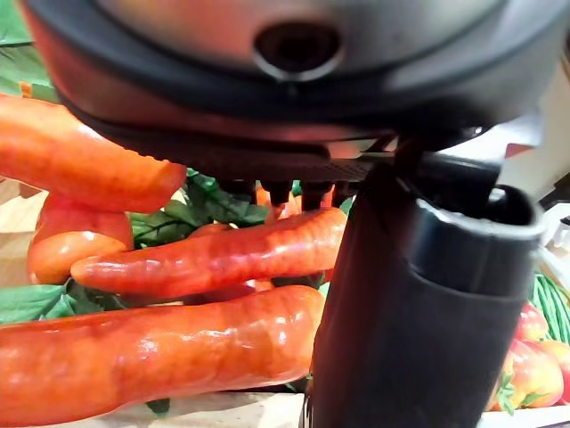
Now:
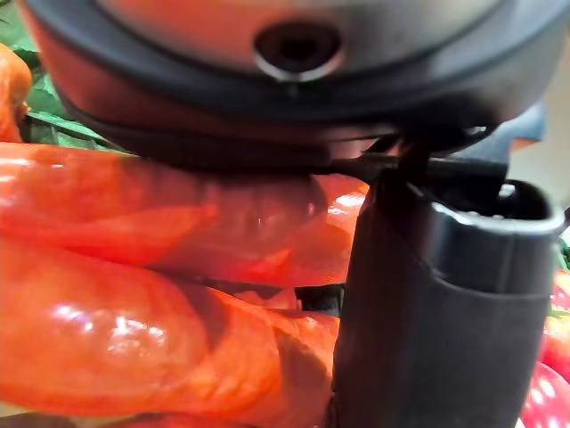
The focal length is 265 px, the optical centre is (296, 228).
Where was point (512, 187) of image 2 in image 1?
on the gripper
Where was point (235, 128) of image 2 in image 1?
on the gripper
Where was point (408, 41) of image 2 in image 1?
on the gripper
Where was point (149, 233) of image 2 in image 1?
[118, 179]
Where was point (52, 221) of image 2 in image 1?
[54, 166]
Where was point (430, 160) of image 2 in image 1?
on the gripper
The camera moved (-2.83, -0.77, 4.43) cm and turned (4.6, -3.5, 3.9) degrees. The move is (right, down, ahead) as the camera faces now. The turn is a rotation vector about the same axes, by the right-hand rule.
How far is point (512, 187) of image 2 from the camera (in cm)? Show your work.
In image 1: it moves with the camera, so can't triangulate
Estimated depth ≈ 5.6 cm
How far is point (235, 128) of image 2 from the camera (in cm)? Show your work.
In image 1: it moves with the camera, so can't triangulate
Estimated depth ≈ 5.5 cm
